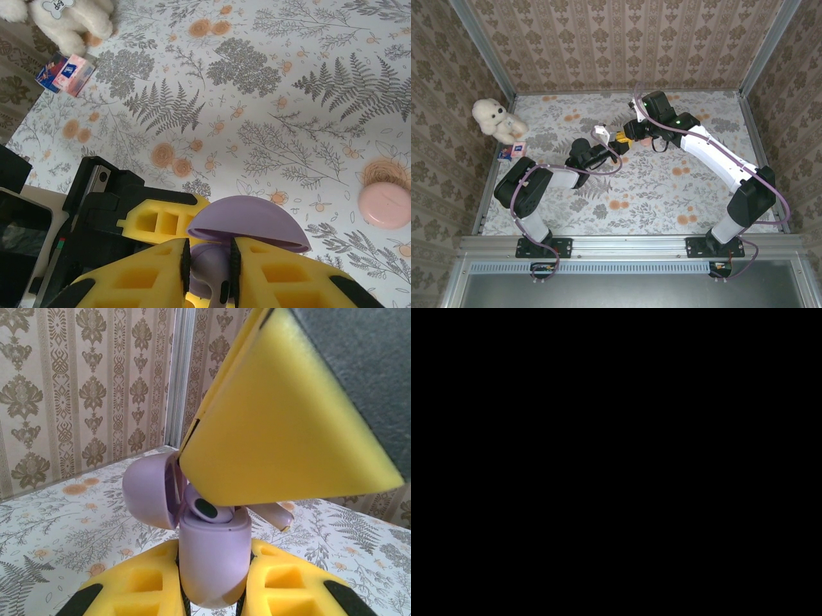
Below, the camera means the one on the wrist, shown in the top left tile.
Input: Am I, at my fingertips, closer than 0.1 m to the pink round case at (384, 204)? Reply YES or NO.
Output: NO
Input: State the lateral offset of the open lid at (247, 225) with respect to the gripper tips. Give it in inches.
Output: Right by 0.5 in
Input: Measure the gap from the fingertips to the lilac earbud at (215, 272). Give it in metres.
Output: 0.008 m
